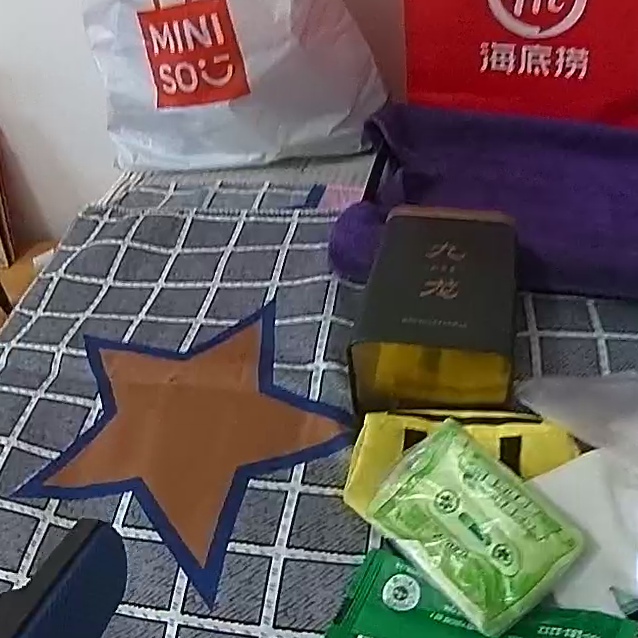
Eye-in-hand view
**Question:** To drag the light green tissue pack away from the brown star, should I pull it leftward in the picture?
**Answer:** No

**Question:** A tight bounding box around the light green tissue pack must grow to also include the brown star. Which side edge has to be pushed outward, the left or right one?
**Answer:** Left

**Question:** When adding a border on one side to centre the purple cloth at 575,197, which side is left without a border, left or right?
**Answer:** Left

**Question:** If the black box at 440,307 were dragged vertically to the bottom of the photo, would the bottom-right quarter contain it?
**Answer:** Yes

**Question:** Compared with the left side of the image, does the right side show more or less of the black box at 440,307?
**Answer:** More

